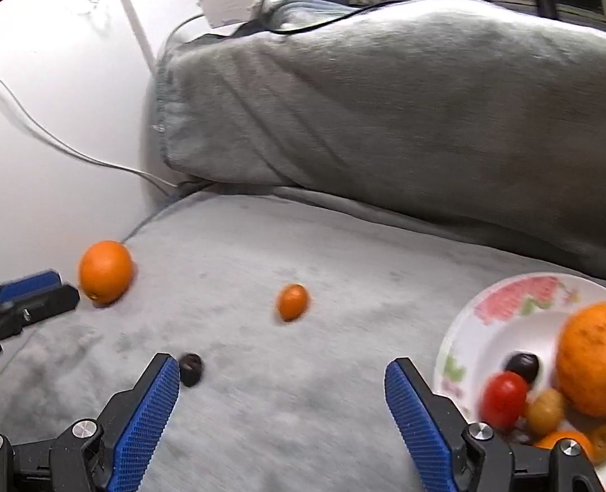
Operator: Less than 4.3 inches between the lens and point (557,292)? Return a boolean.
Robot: false
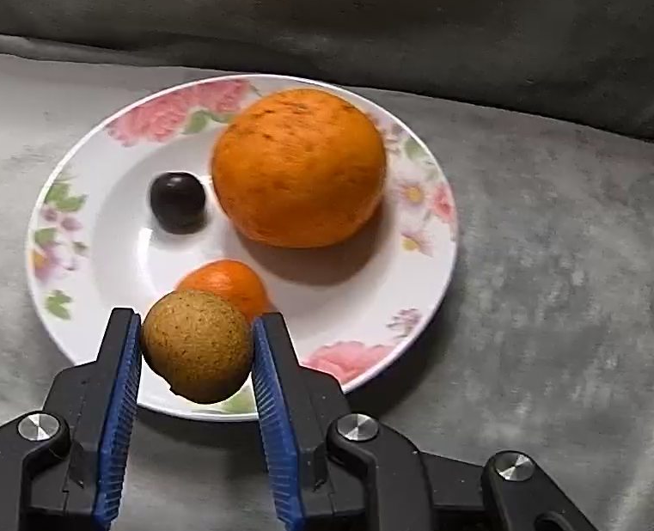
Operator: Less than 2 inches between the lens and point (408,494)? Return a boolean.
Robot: false
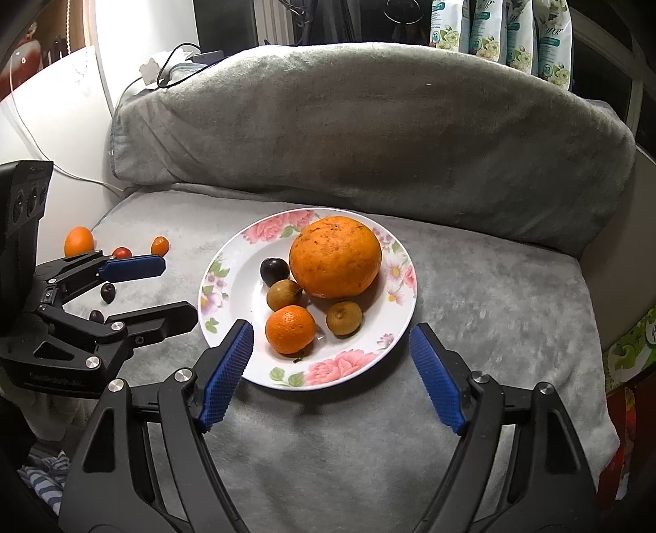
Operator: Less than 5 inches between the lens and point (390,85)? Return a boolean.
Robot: false
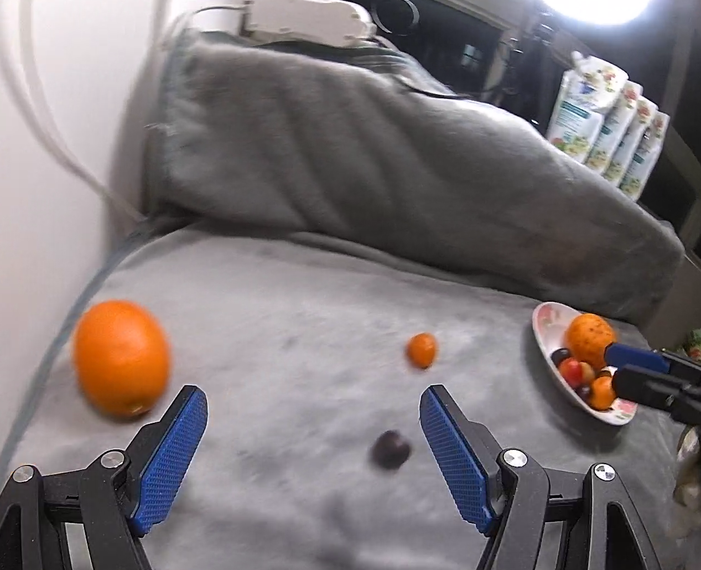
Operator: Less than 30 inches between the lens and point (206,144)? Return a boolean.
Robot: true
